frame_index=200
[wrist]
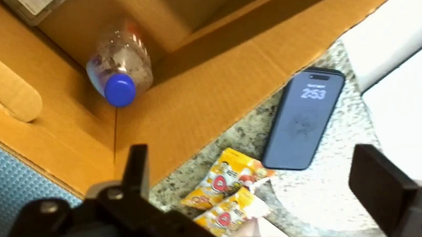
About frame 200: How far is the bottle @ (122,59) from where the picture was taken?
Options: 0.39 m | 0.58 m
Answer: 0.39 m
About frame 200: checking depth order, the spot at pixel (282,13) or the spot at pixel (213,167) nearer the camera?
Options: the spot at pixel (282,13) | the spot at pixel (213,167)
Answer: the spot at pixel (282,13)
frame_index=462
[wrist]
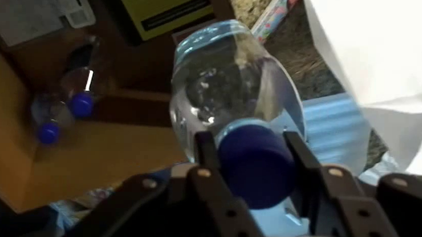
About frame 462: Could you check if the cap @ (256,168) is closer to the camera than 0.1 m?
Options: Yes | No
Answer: No
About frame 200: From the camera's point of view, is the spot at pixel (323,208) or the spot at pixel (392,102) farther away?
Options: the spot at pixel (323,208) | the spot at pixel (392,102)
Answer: the spot at pixel (323,208)
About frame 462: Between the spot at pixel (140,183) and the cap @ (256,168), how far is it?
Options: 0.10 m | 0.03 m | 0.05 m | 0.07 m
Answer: 0.05 m
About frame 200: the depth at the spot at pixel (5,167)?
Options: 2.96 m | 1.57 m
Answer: 1.57 m
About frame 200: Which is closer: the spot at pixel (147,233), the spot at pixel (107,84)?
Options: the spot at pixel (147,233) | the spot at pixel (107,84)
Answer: the spot at pixel (147,233)
